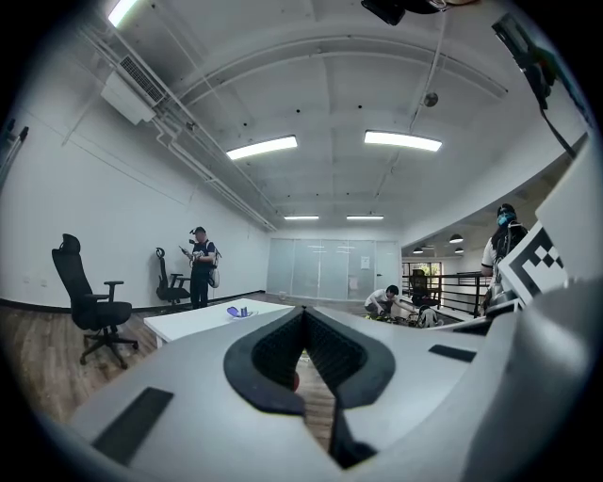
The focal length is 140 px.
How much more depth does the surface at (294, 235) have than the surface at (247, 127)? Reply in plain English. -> Something like 11.4 feet.
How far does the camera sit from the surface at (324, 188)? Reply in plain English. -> It's 14.2 feet away.
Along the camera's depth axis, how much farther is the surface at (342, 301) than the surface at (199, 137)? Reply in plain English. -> About 8.9 feet.
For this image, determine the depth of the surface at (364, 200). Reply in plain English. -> Roughly 14.2 feet from the viewpoint.
